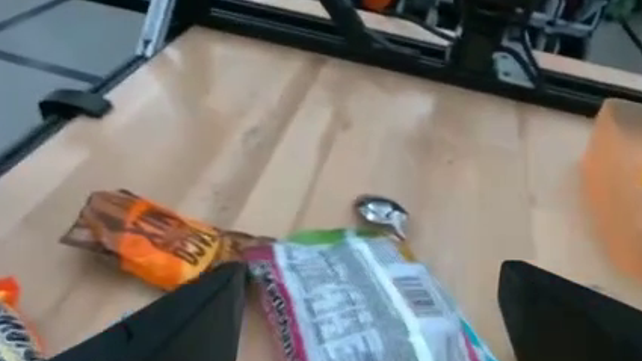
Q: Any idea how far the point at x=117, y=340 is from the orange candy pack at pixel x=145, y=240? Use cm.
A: 25.9 centimeters.
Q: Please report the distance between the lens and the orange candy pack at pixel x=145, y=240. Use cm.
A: 31.2 centimeters.
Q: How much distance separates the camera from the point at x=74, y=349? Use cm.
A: 6.6 centimeters.
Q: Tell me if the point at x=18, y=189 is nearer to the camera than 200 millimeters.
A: Nope.
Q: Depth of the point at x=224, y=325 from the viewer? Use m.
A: 0.091 meters.
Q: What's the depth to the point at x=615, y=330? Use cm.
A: 7.0 centimeters.
